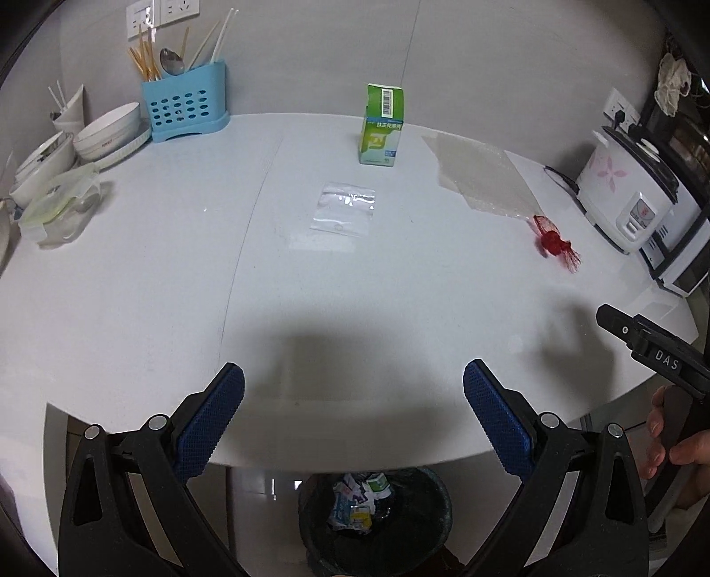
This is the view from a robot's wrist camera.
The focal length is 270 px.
Input: is pixel (308,304) nearer to camera compared to pixel (388,447)
Output: No.
Input: is pixel (549,251) nearer to camera compared to the white table @ (132,310)
Output: No.
Input: is pixel (469,305) nearer to camera compared to pixel (156,155)
Output: Yes.
Input: is pixel (262,158) nearer to camera compared to pixel (295,244)
Output: No.
Input: Give me the direct distance from pixel (295,244) to the white table @ (132,310).
Output: 16.9 cm.
